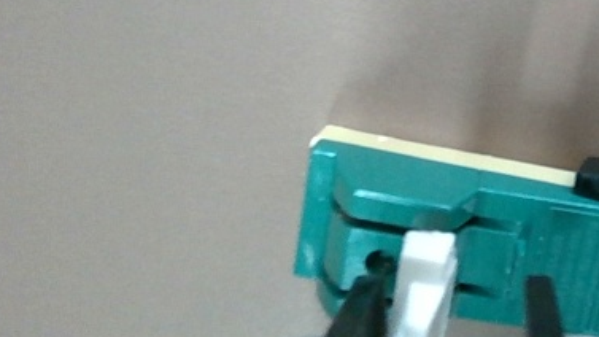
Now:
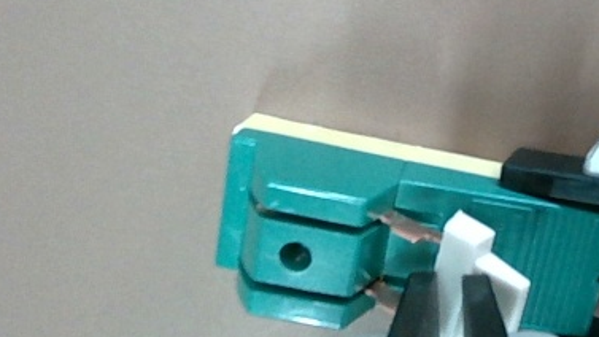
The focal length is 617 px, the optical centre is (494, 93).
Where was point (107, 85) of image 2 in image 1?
[185, 99]
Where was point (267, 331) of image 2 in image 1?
out of view
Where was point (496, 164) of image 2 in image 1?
[569, 173]
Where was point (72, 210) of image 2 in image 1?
[150, 222]
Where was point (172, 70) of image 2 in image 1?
[248, 84]
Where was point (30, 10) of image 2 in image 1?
[115, 28]
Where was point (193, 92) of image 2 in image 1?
[268, 105]
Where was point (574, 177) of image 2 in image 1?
out of view
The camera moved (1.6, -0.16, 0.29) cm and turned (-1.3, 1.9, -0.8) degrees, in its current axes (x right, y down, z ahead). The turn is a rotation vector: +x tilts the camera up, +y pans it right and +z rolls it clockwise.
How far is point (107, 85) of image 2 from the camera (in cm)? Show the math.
Same point in image 1: (185, 99)
Lens distortion: small
Without the rotation = (185, 99) rotated by (1.3, -1.9, 0.8) degrees = (159, 80)
Disparity in x = 159 - 107 = 52 px
Pixels from centre = 159 - 494 = -335 px
Depth = (focal length · move right - pixels from centre · move ahead) / disparity = (617 · 1.6 - (-335) · 0.29) / 52 = (987.2 - (-97.15)) / 52 = 1084.35 / 52 = 20.9 cm
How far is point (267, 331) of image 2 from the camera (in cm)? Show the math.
Same point in image 1: out of view, so can't triangulate
Depth ≈ 21.9 cm
